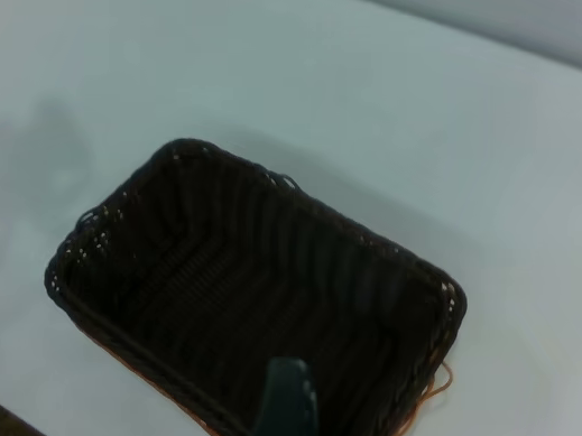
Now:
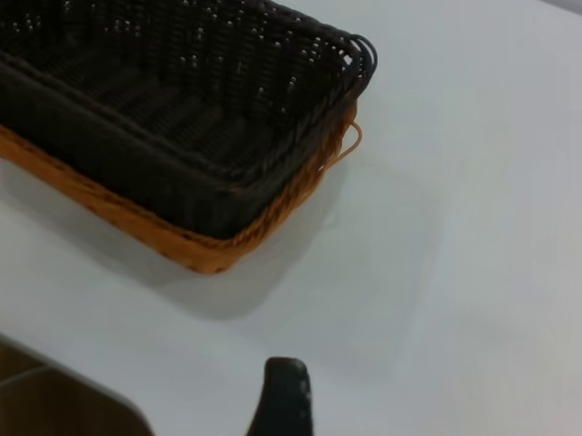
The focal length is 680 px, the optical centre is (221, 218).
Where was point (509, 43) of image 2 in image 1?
out of view
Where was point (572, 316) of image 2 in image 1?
out of view
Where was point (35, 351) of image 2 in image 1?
out of view
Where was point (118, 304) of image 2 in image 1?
out of view
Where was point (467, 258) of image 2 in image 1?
out of view
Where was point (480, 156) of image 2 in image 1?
out of view
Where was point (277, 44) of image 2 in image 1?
[373, 267]
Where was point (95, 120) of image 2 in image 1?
[204, 419]
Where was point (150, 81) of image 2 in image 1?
[265, 270]
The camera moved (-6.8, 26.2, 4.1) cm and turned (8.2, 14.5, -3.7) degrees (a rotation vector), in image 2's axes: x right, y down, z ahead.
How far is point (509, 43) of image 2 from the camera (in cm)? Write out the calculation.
Match in image 1: out of view, so can't triangulate
Depth ~ 65.5 cm
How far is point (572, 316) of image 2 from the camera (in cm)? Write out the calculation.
Match in image 1: out of view, so can't triangulate
Depth ~ 50.8 cm
